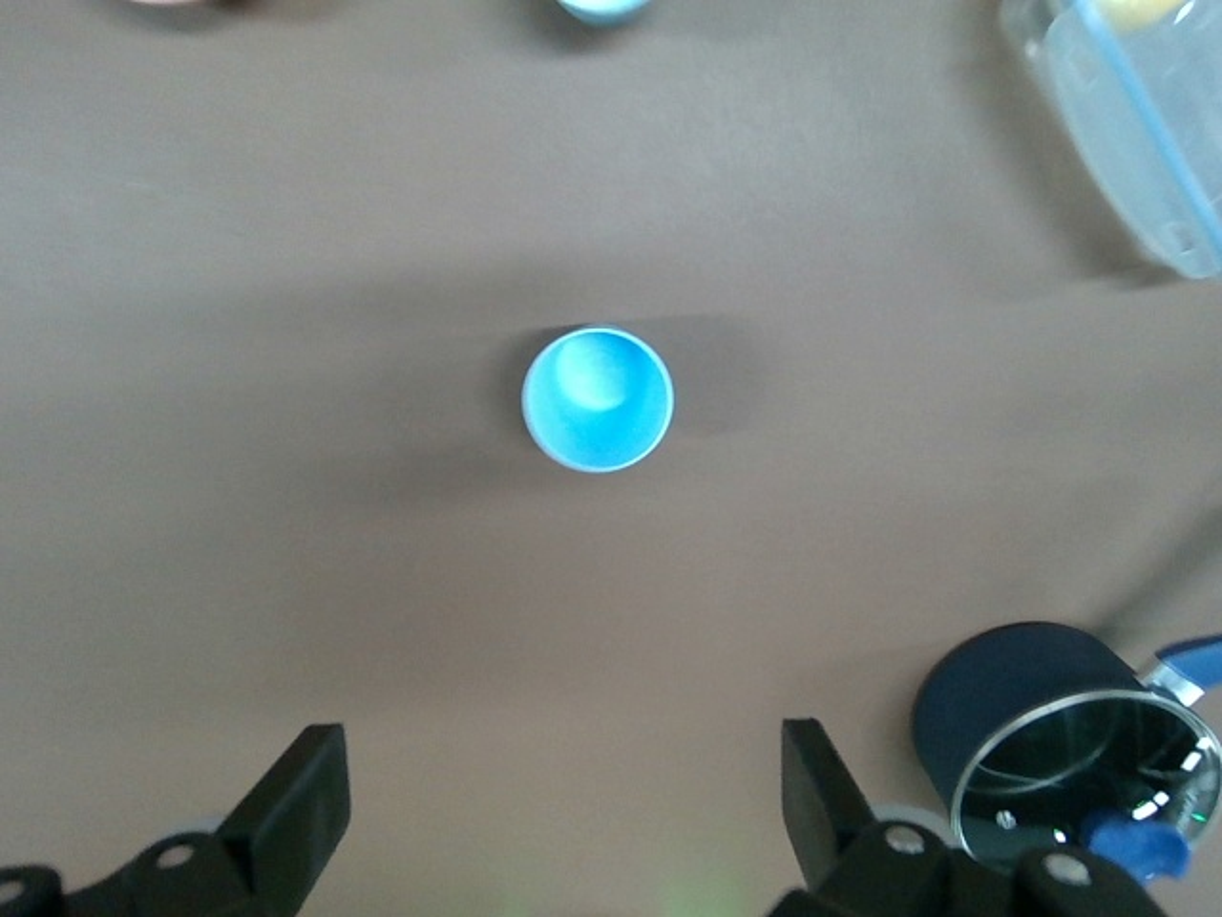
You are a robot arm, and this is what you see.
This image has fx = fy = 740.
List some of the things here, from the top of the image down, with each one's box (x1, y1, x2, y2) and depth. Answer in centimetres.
- clear plastic container: [1001, 0, 1222, 279]; 33.3 cm
- blue cup: [521, 327, 674, 474]; 46.2 cm
- dark blue pot: [911, 623, 1218, 869]; 50.8 cm

